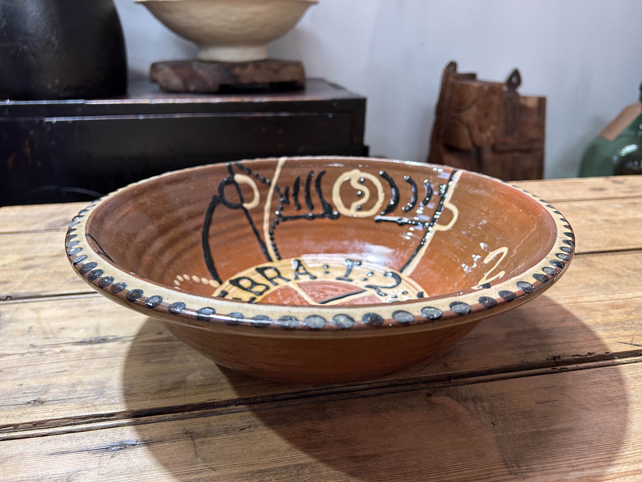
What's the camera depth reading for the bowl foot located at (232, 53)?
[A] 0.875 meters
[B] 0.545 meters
A
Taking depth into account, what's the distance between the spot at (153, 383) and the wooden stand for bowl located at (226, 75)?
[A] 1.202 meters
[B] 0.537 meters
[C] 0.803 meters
B
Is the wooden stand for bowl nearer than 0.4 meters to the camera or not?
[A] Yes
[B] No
B
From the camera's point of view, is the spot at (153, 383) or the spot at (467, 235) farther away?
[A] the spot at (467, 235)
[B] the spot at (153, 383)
A
